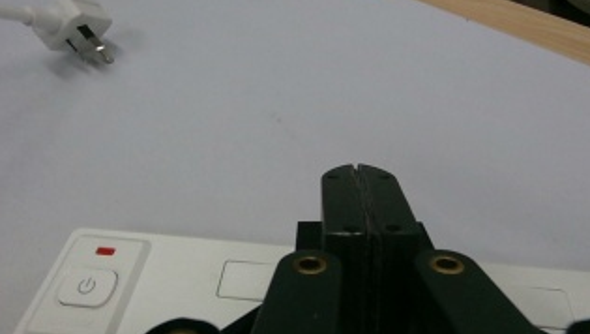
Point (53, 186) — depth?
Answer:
Around 20.5 cm
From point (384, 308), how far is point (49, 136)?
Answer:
Around 22.1 cm
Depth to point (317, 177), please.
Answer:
Around 20.1 cm
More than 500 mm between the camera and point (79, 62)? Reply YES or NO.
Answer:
NO
